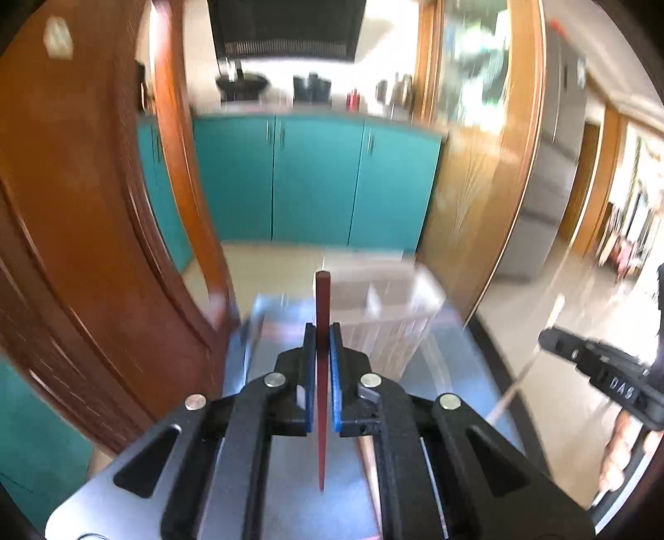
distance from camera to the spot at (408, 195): 1.3m
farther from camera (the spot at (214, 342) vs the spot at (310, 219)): the spot at (310, 219)
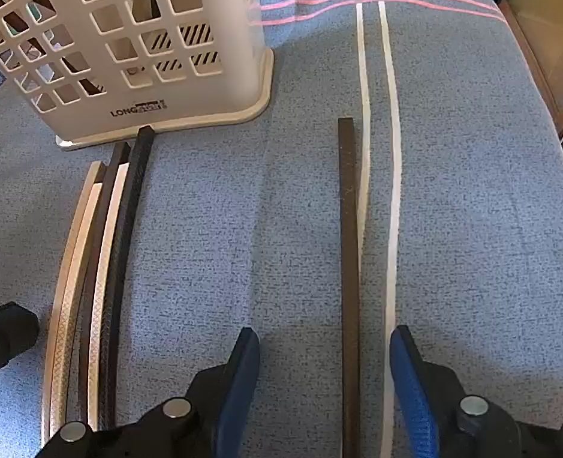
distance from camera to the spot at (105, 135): 0.2m
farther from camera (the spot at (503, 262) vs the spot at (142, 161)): the spot at (142, 161)
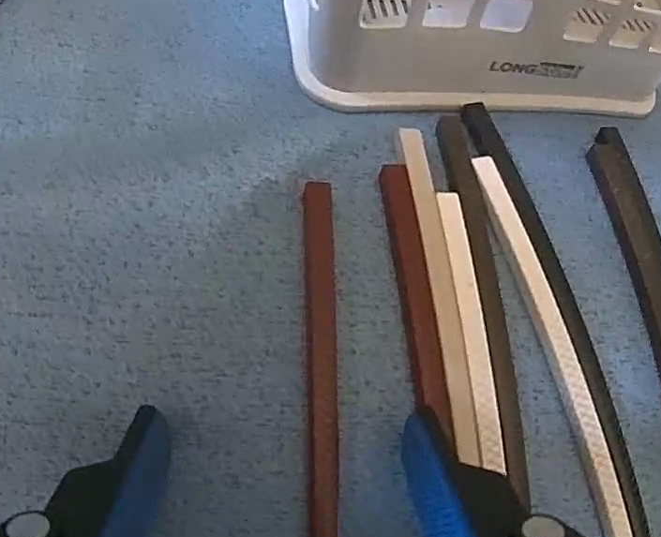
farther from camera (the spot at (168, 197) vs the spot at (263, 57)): the spot at (263, 57)
